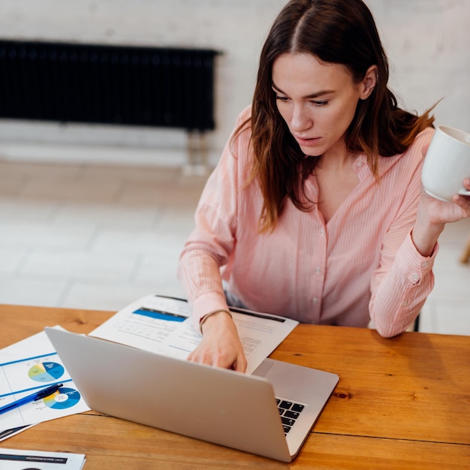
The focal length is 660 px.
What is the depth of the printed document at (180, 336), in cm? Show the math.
Opposite edges: (90, 334), (297, 322)
Physical span ≈ 37.8 cm
Span in pixels = √((297 - 90)² + (334 - 322)²) = 207 px
Distance = focal length · physical span / span in pixels = 660 · 37.8 / 207 = 120.5 cm
